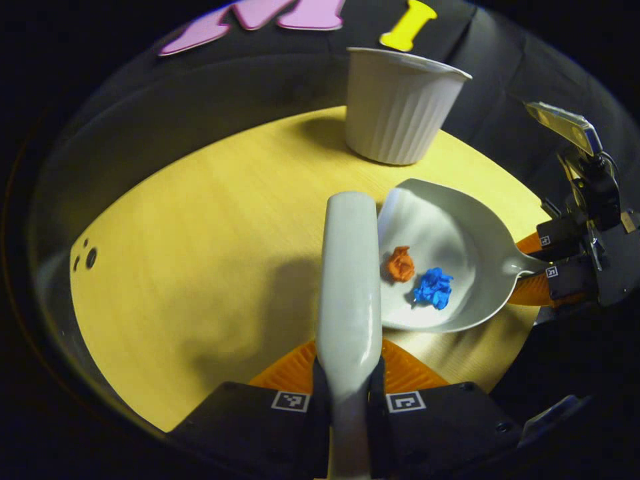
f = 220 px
Q1. Length of the straight line joining the point at <232, 122> and the point at <492, 329>?
Options: 58.5 centimeters | 12.2 centimeters | 5.6 centimeters | 26.8 centimeters
A1. 58.5 centimeters

Q2. Length of the straight line joining the point at <207, 170> and the point at <214, 272>?
Options: 31.0 centimeters | 21.3 centimeters
A2. 21.3 centimeters

Q3. Length of the straight line joining the point at <389, 184> and the point at <342, 377>?
Options: 16.1 centimeters | 54.1 centimeters | 29.5 centimeters
A3. 29.5 centimeters

Q4. From the camera, how far is the point at <207, 170>?
Options: 87.1 centimeters | 19.1 centimeters | 52.5 centimeters | 31.6 centimeters
A4. 31.6 centimeters

Q5. Of the point at <333, 293> and the point at <232, 122>, which is a longer way from the camera?
Options: the point at <333, 293> | the point at <232, 122>
A5. the point at <232, 122>

Q6. Less than 20 centimeters from the camera: is that where the point at <389, 184> is?
Options: Yes | No
A6. No

Q7. is the point at <342, 377> nearer to camera compared to the point at <492, 329>
Options: Yes | No
A7. Yes

Q8. If I'm looking through this camera, how far away is the point at <214, 272>?
Options: 12.4 centimeters | 22.5 centimeters
A8. 22.5 centimeters

